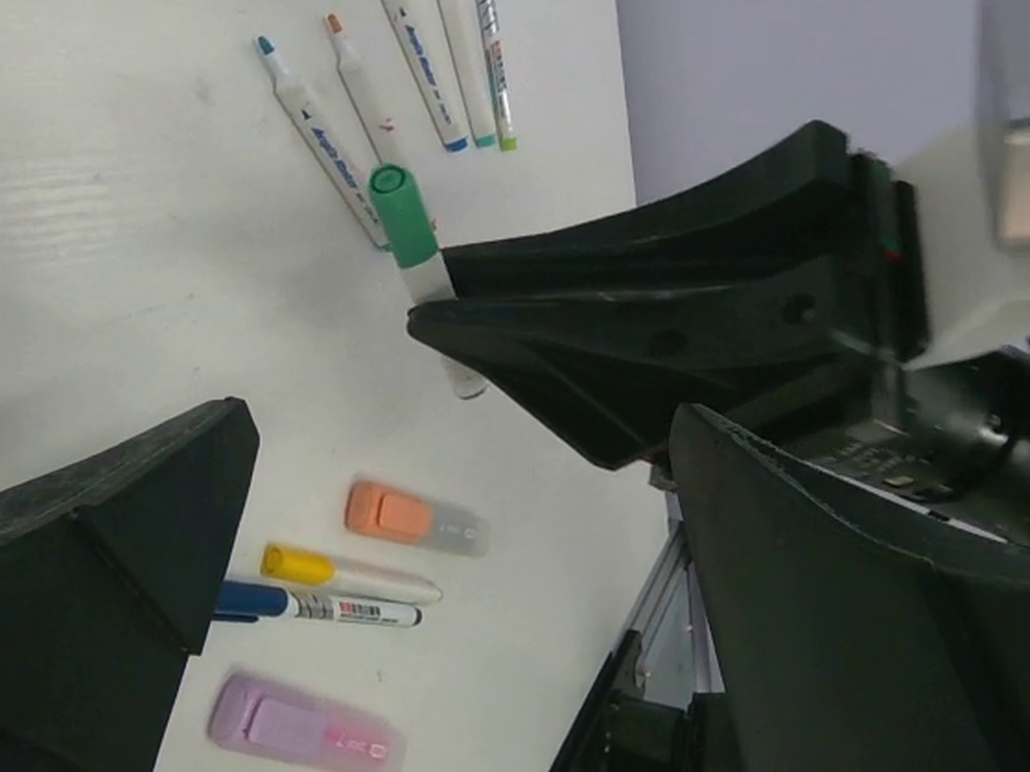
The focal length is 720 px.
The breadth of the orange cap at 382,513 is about 0.022 m.
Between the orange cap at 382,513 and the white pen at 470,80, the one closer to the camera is the orange cap.
